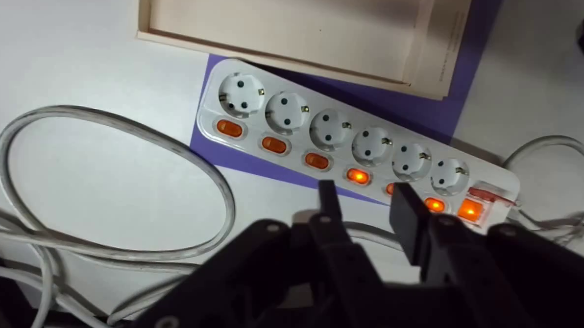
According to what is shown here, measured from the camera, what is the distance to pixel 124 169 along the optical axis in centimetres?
35.6

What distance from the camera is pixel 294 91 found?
0.314 m

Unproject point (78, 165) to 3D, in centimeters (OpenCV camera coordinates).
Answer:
(-20.5, 0.1, 35.1)

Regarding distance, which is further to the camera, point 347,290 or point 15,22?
point 15,22

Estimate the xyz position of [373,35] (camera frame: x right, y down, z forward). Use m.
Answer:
(0.077, -0.123, 0.341)

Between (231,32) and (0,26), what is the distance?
0.641 ft

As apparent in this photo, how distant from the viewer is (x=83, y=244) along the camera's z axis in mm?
372

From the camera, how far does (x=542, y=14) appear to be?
35.5 cm

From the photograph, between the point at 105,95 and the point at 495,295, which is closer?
the point at 495,295

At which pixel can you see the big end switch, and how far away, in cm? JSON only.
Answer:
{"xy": [470, 210], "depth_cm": 35.6}

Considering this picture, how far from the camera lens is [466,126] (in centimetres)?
37.5

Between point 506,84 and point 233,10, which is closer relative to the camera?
point 233,10

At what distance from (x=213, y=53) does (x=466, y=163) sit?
0.255 meters

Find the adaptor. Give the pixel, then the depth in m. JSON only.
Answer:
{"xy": [345, 151], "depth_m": 0.330}

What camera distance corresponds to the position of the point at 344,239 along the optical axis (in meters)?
0.113

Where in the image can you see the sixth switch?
[434, 205]

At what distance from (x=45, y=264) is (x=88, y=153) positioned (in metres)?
0.116

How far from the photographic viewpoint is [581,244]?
1.369ft

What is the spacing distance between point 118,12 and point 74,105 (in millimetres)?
94

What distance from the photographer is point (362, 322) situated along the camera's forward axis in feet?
0.236

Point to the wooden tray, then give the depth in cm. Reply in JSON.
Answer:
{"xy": [438, 45], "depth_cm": 32.7}
